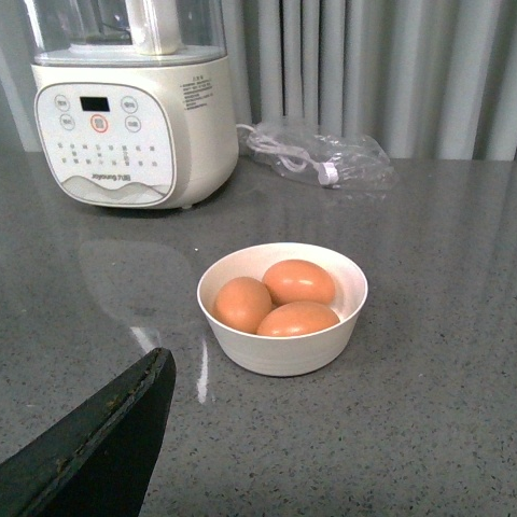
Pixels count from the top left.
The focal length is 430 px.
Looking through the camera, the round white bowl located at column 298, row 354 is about 27 centimeters away.
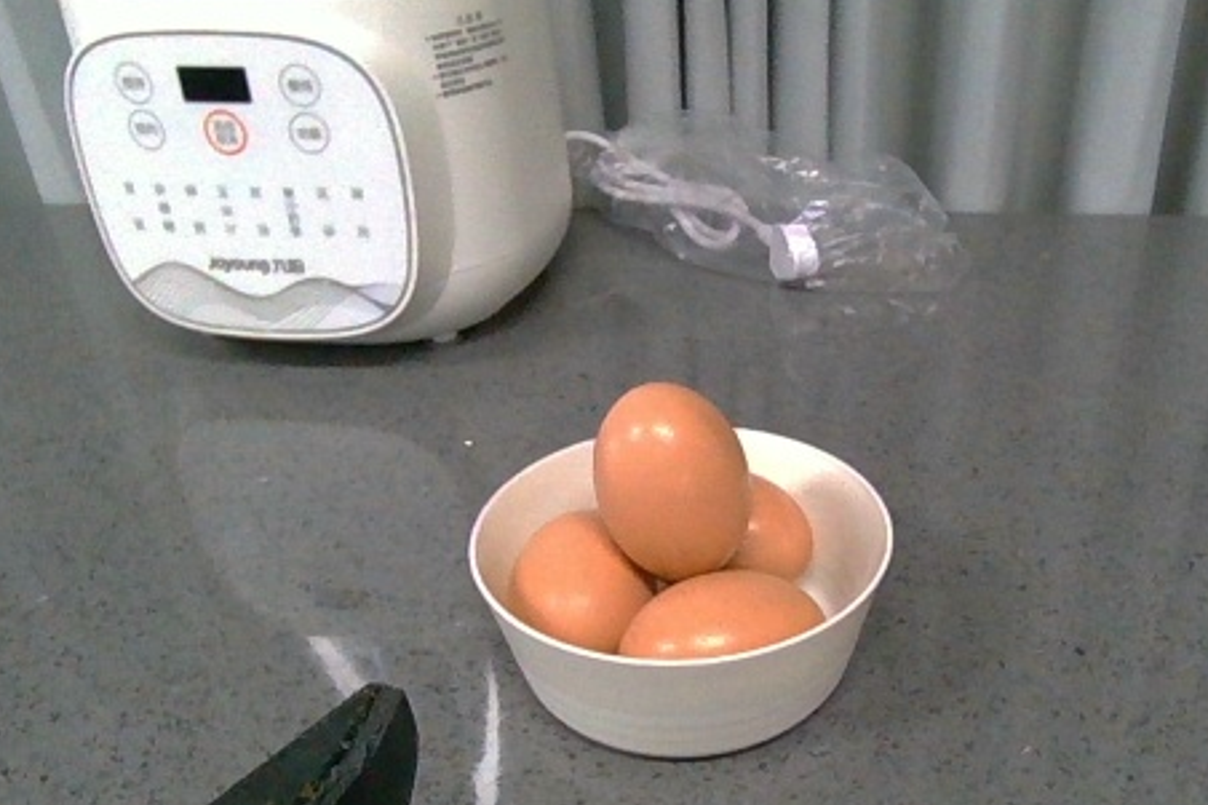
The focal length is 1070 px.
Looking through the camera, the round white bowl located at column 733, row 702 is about 27 centimeters away.
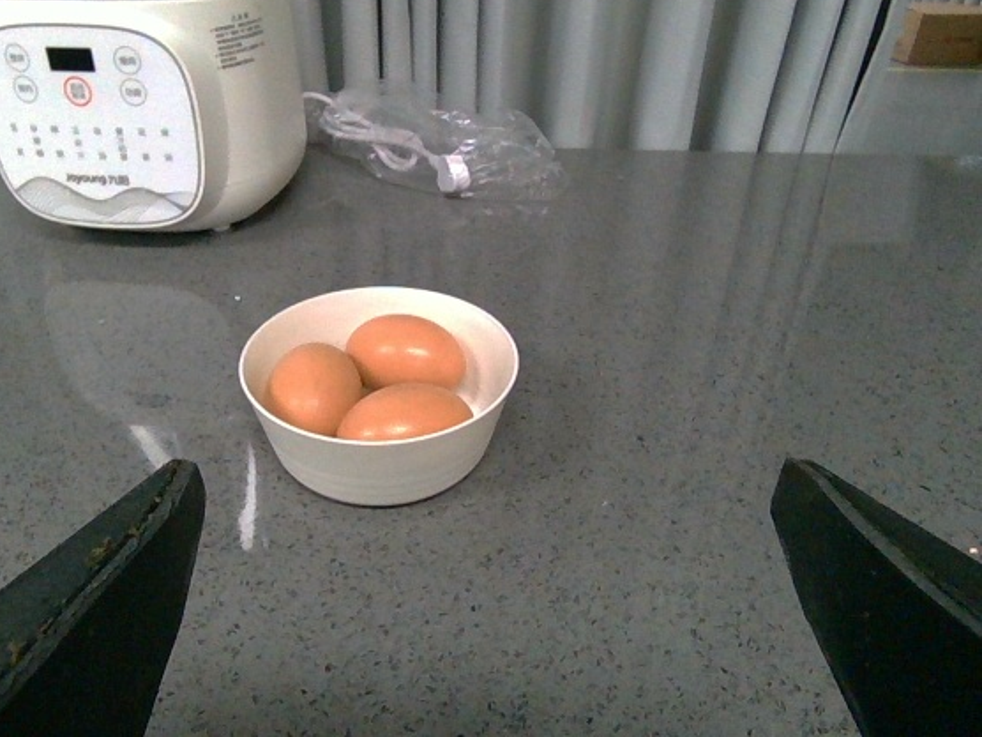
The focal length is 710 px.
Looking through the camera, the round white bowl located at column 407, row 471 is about 27 centimeters away.
